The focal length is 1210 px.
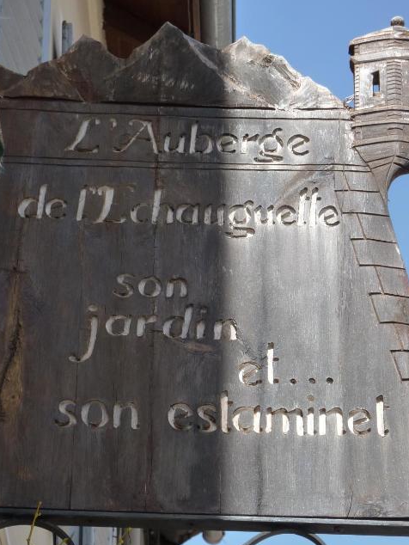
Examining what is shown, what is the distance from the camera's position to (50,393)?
11.4 feet

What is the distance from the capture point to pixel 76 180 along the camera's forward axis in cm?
380

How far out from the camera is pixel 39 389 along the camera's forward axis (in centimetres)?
347

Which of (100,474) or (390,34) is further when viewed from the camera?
(390,34)

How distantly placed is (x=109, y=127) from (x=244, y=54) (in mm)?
528

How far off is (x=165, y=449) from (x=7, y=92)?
1.31 m

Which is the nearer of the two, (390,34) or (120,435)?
(120,435)

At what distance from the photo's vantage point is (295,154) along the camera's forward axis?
3.91 meters

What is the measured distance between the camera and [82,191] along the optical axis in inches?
149

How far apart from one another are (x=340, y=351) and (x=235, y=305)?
0.34 meters

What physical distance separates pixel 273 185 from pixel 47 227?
2.40 ft

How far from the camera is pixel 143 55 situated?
4028mm

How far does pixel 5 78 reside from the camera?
3.94 m

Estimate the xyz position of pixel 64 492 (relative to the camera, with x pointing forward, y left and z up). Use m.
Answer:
(3.35, 0.39, -0.61)

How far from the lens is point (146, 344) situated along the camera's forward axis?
3552 mm

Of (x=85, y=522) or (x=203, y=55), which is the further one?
(x=203, y=55)

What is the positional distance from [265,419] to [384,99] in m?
1.17

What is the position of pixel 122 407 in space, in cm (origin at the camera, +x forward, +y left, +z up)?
(345, 23, -39)

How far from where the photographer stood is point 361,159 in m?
3.90

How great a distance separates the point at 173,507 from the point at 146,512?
7cm

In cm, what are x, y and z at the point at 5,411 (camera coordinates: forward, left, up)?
(343, 57, -39)
